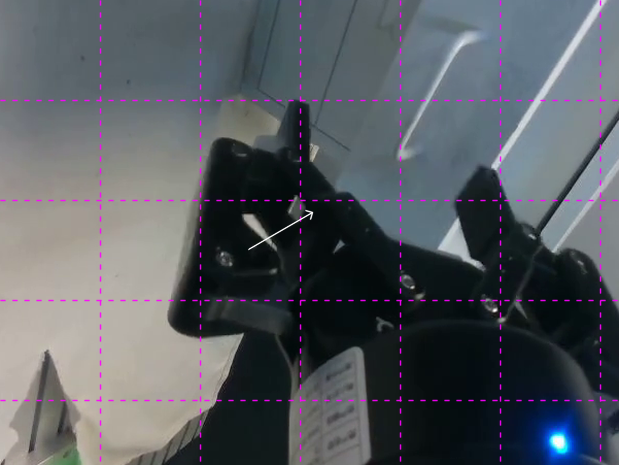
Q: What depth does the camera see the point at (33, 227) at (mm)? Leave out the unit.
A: 532
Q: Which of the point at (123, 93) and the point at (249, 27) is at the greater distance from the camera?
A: point at (249, 27)
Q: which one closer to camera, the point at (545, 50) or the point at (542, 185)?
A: point at (545, 50)
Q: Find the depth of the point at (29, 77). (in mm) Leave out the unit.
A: 441
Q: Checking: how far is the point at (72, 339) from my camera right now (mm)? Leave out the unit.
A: 682
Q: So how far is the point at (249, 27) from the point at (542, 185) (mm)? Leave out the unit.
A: 306
